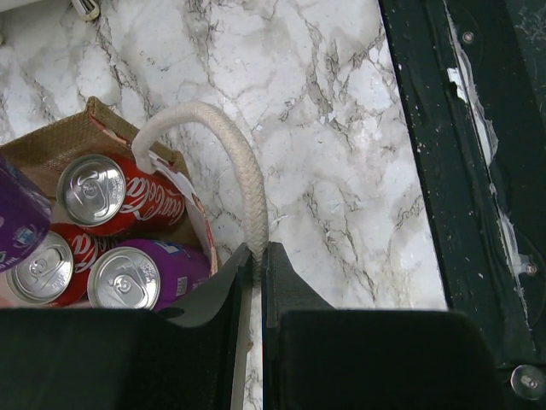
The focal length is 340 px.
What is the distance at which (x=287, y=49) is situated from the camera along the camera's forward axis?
1.204 feet

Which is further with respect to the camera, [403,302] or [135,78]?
[135,78]

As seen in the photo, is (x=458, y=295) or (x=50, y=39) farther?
(x=50, y=39)

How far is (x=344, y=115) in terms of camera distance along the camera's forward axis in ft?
1.151

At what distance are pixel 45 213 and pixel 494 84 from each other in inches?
16.14

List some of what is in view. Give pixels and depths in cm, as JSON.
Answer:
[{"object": "red can", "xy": [97, 188], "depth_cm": 24.3}, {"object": "purple can", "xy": [128, 278], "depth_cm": 23.4}]

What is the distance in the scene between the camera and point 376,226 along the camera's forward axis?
13.11 inches

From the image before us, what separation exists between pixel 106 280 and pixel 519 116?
40.3cm

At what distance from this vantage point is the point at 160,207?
283mm

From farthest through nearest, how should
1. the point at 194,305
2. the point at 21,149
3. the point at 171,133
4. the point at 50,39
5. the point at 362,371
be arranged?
the point at 50,39, the point at 171,133, the point at 21,149, the point at 194,305, the point at 362,371

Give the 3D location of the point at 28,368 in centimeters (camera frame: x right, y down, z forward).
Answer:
(-2.2, 1.4, 3.0)

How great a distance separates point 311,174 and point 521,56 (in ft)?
0.806

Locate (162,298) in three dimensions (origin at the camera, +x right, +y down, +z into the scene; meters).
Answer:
(-0.080, 0.062, 0.233)

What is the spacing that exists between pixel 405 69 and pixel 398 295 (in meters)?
0.234

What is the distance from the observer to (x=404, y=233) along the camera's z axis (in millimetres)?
329

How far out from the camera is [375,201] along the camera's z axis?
33.6 centimetres

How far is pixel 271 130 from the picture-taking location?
35.7cm

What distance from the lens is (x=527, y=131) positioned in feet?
1.075
